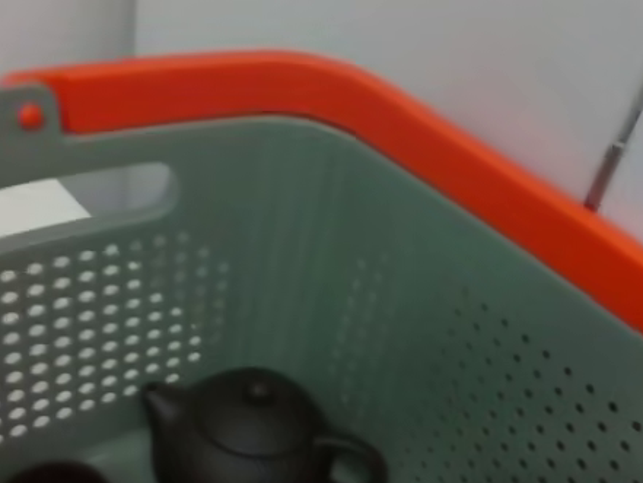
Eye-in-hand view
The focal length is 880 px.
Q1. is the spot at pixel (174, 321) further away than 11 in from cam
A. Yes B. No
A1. A

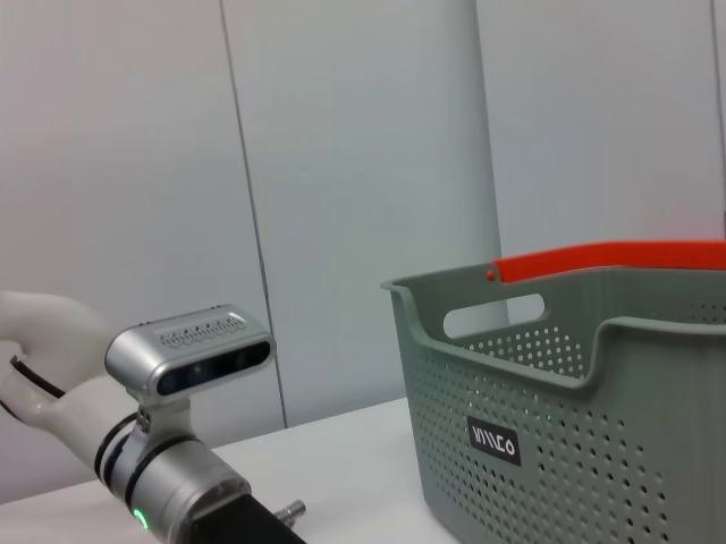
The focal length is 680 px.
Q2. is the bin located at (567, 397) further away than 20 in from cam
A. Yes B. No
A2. B

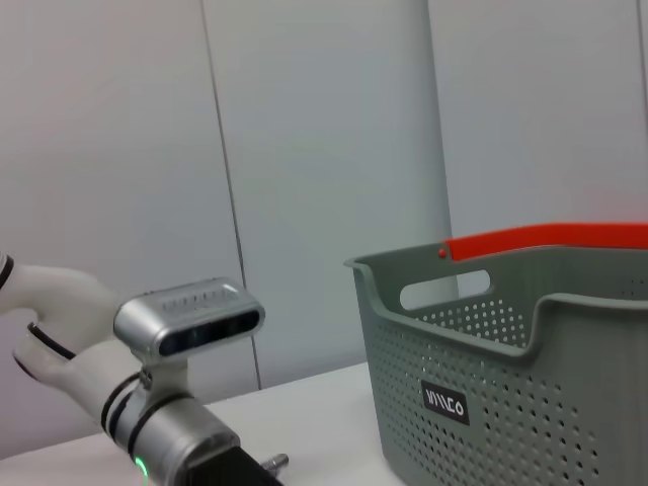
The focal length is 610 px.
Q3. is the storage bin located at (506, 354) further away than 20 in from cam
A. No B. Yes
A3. A

